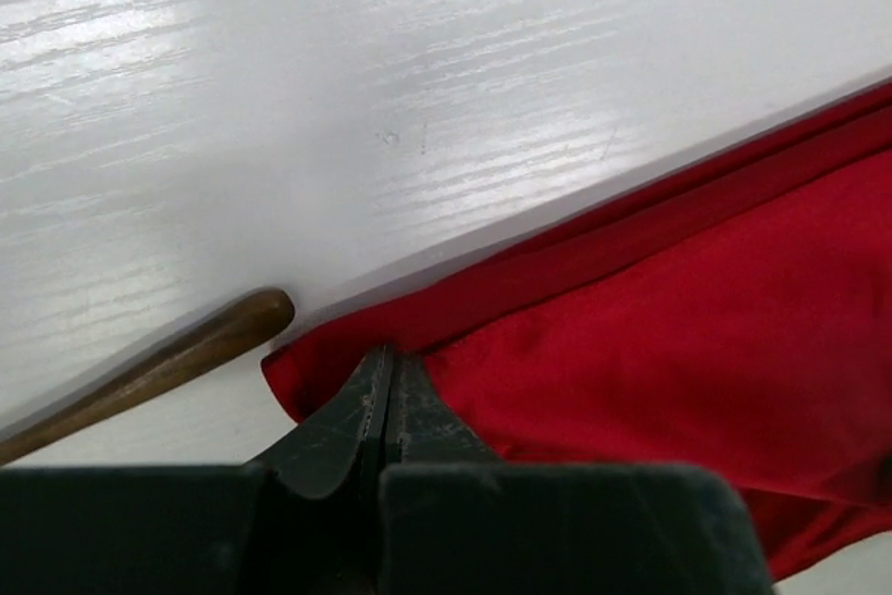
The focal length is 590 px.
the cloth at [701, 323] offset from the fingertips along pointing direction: 0.027 meters
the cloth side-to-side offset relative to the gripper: right: 0.096 meters
